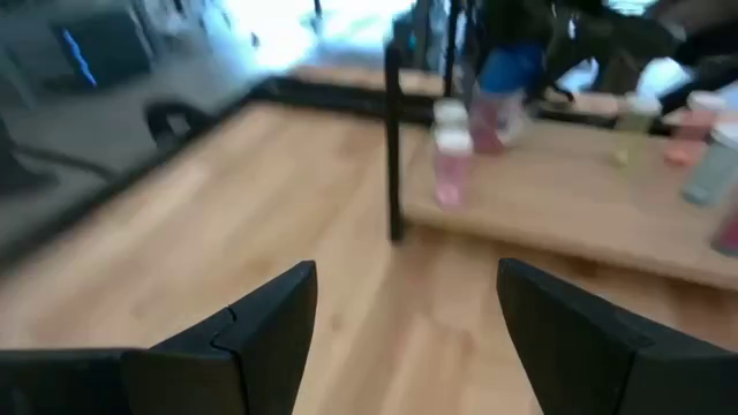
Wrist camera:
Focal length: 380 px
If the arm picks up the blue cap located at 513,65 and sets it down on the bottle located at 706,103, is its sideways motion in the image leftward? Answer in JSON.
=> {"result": "no"}
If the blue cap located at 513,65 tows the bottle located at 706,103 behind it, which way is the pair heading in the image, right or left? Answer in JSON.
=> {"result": "left"}
